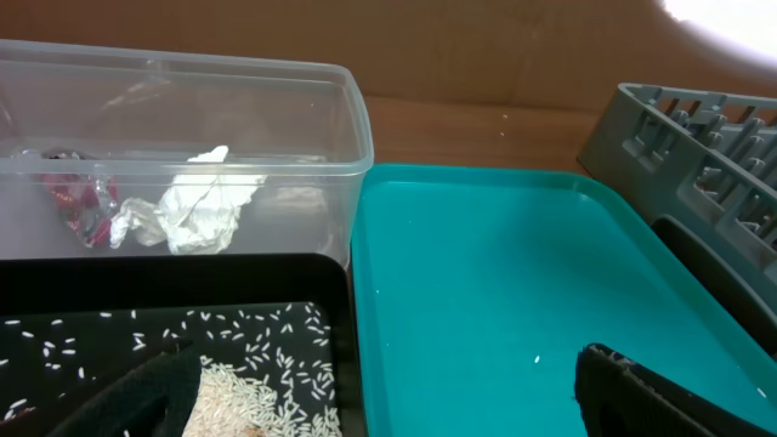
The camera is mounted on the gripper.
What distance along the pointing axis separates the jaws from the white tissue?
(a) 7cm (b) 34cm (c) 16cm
c

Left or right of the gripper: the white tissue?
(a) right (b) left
b

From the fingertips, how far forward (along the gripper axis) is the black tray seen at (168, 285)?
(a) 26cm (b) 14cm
b

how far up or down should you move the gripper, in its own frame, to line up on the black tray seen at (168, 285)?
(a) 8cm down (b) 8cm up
a

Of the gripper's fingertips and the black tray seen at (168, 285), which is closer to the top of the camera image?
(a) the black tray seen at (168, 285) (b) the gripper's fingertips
a

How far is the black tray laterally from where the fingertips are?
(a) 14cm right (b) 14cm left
b

